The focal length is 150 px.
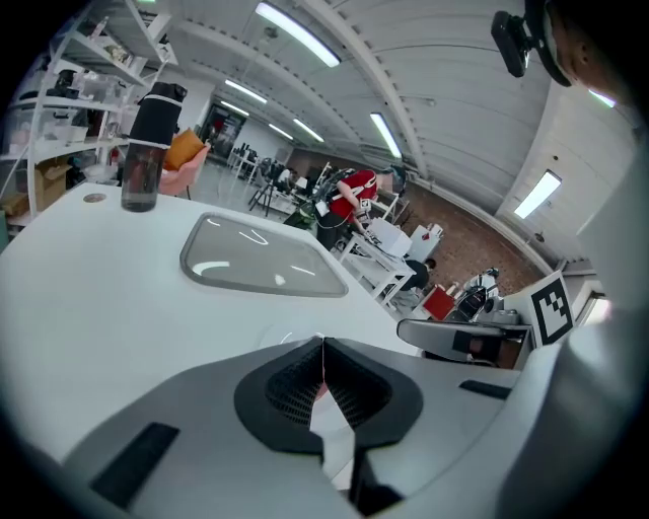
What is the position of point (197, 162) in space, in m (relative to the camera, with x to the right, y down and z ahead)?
(-1.518, -1.189, 1.358)

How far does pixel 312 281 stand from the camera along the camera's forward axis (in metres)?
0.355

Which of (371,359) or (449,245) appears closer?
(371,359)

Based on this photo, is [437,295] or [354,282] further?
[437,295]

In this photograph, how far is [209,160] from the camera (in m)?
3.935

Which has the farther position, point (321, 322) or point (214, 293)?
point (321, 322)

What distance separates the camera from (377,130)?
8.954 feet

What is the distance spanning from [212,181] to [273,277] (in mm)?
4070

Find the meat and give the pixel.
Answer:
(319, 390)

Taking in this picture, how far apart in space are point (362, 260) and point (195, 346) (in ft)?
5.335

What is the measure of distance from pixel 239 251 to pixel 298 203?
3727mm

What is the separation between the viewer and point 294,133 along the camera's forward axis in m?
4.390

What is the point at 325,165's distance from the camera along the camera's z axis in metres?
4.599

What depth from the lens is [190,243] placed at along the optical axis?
0.218 meters

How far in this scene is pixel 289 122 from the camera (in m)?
3.988

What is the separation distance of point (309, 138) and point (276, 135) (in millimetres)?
1193

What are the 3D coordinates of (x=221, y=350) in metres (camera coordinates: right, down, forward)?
(-0.110, 0.097, 0.135)

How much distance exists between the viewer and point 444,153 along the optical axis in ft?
6.798
